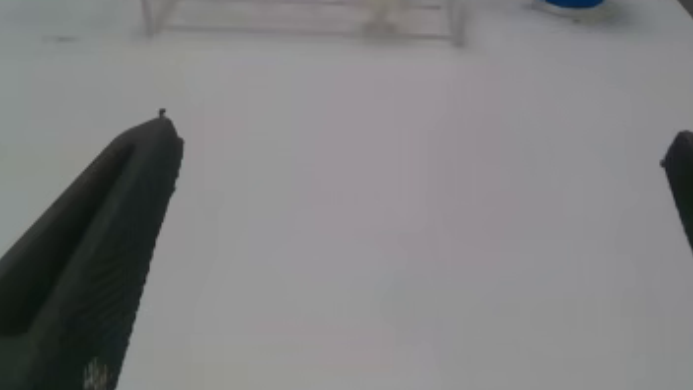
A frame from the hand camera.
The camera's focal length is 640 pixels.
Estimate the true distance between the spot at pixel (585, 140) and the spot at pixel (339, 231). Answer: 16.9 centimeters.
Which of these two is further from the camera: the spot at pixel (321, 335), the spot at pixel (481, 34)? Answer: The spot at pixel (481, 34).
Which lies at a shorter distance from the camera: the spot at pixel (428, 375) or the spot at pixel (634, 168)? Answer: The spot at pixel (428, 375).
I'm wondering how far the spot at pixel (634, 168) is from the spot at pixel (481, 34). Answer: 17.4 centimeters.
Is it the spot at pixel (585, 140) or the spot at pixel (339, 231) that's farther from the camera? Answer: The spot at pixel (585, 140).
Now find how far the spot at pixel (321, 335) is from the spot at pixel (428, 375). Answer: 4.9 centimeters.
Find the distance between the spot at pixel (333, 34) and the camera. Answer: 48.2 centimeters.
